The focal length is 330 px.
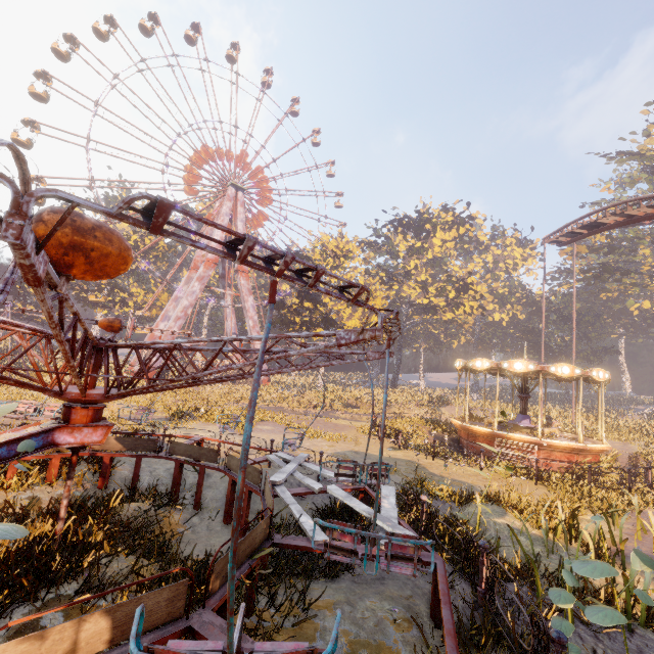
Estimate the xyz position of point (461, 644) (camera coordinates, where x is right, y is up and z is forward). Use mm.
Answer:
(1822, -4302, 4434)

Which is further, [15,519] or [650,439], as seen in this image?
[650,439]

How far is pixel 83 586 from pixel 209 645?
136 inches

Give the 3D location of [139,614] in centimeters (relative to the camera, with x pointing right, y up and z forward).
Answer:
(-123, -188, 214)

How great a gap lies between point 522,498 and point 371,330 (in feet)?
38.1

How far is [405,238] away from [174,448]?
157ft

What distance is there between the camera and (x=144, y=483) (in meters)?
8.86

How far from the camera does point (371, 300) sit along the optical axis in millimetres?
36969

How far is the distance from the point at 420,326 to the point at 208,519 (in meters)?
66.3

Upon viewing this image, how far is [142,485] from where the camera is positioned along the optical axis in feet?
28.8

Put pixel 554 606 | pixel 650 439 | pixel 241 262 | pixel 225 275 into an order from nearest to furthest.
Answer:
pixel 241 262 < pixel 554 606 < pixel 650 439 < pixel 225 275

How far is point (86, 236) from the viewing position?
6.71 ft

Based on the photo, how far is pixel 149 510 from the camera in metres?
6.76

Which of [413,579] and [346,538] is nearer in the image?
[346,538]

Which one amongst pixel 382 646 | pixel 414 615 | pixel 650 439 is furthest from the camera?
pixel 650 439

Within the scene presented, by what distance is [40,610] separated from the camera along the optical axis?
13.2 ft

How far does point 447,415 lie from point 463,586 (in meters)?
34.1

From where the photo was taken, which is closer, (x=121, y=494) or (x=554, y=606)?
(x=554, y=606)

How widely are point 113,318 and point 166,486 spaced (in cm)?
489

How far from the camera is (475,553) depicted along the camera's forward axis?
225 inches

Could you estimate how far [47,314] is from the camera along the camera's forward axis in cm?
204

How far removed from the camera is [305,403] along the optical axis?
108 feet

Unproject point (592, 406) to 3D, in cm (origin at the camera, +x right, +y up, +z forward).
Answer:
(3852, -1150, 4750)
